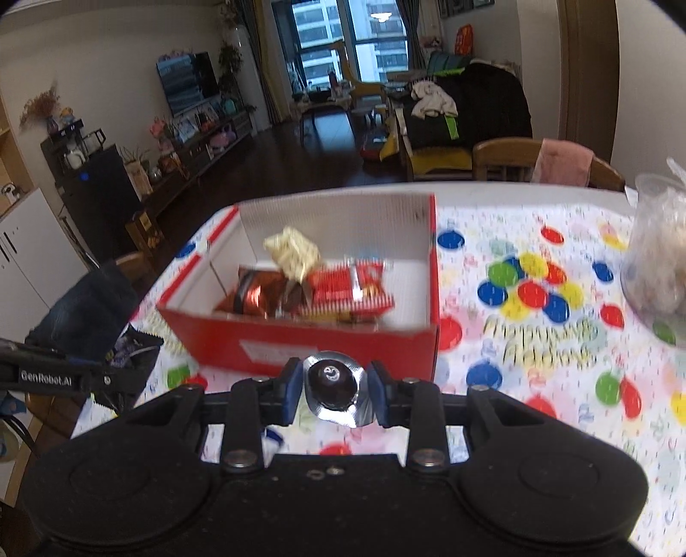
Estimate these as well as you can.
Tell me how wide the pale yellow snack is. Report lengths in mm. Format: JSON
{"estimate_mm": 53}
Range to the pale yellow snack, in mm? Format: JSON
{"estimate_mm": 407}
